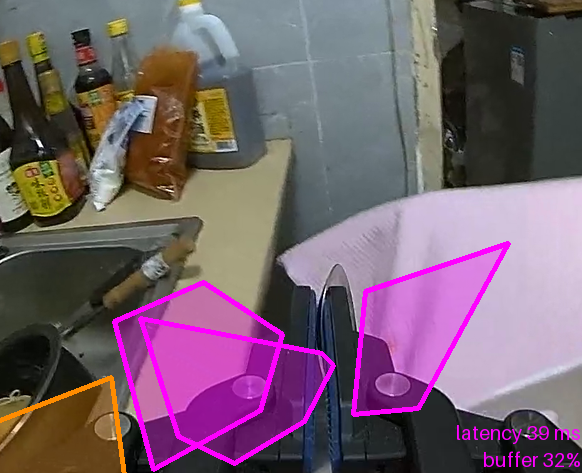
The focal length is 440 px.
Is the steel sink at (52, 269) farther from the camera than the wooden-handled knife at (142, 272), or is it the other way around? steel sink
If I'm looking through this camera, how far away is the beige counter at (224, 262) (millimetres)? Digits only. 439
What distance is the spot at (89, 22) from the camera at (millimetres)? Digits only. 603
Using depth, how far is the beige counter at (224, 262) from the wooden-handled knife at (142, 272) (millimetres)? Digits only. 84
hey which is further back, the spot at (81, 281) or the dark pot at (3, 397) spot at (81, 281)
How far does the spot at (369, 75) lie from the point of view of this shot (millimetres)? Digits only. 633
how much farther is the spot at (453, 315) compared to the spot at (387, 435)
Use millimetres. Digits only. 240
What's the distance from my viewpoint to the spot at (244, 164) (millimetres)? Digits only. 622
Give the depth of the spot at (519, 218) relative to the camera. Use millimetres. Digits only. 374
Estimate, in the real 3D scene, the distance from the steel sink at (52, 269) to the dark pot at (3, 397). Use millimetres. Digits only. 184
